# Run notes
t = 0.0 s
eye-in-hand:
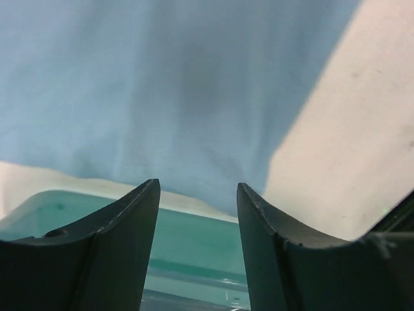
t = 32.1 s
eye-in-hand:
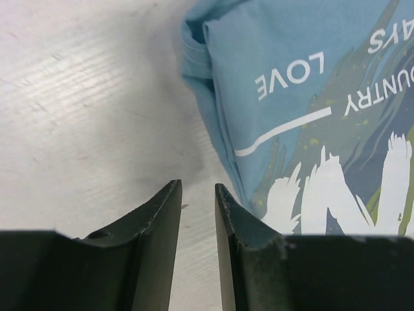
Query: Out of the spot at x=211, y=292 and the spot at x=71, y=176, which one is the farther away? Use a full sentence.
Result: Comparing the spot at x=211, y=292 with the spot at x=71, y=176, the object at greater depth is the spot at x=211, y=292.
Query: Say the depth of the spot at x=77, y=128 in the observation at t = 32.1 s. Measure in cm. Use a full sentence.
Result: The image puts the spot at x=77, y=128 in the observation at t = 32.1 s at a depth of 14.5 cm.
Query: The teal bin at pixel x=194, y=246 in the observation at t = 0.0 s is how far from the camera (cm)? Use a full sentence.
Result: Seen from the camera, the teal bin at pixel x=194, y=246 in the observation at t = 0.0 s lies at a depth of 29.4 cm.
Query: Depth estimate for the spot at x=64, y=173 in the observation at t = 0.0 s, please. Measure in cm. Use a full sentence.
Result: Measured from the camera, the spot at x=64, y=173 in the observation at t = 0.0 s is 24.2 cm away.
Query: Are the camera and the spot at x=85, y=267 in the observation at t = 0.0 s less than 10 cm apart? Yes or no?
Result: Yes.
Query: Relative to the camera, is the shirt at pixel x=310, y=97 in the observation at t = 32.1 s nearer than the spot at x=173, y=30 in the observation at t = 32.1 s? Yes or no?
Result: No.
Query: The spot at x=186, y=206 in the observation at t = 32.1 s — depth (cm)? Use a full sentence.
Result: Seen from the camera, the spot at x=186, y=206 in the observation at t = 32.1 s lies at a depth of 18.0 cm.
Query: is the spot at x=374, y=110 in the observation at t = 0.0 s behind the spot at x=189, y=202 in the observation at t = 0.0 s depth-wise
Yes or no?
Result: No.
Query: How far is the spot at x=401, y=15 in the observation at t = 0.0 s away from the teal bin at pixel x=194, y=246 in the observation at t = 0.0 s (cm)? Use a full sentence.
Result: The spot at x=401, y=15 in the observation at t = 0.0 s and the teal bin at pixel x=194, y=246 in the observation at t = 0.0 s are 26.9 cm apart.
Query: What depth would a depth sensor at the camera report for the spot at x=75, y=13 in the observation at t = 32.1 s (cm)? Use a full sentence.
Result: Relative to the camera, the spot at x=75, y=13 in the observation at t = 32.1 s sits at a depth of 12.6 cm.
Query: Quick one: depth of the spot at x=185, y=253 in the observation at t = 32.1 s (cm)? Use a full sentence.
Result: Looking through the camera, the spot at x=185, y=253 in the observation at t = 32.1 s is about 19.4 cm away.
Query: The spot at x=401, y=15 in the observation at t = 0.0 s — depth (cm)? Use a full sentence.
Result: The distance from the camera to the spot at x=401, y=15 in the observation at t = 0.0 s comes out to 15.3 cm.
